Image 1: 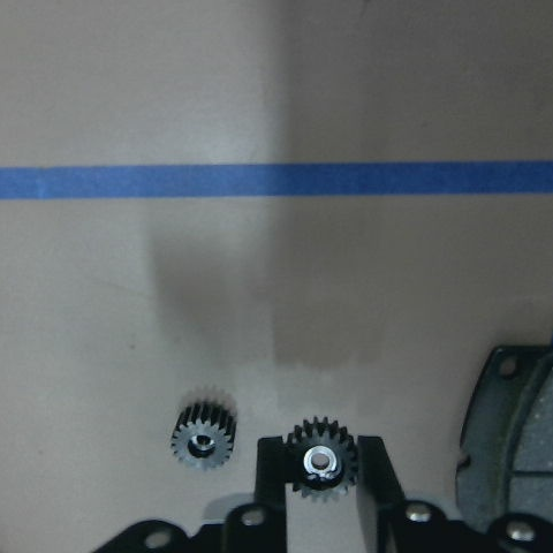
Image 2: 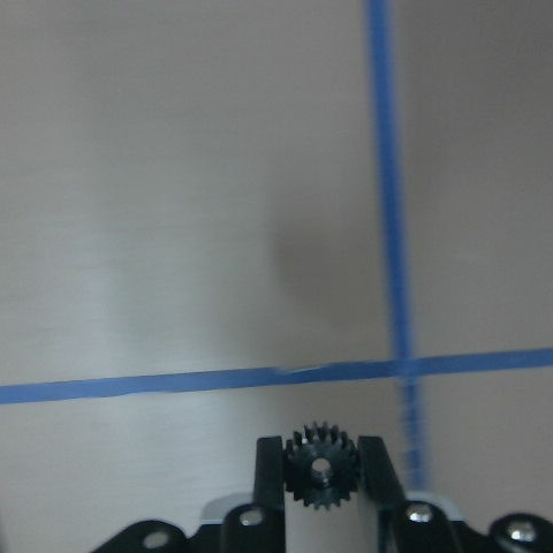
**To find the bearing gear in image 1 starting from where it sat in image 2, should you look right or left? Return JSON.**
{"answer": "left"}

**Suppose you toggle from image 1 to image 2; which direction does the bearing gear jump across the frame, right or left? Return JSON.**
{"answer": "right"}

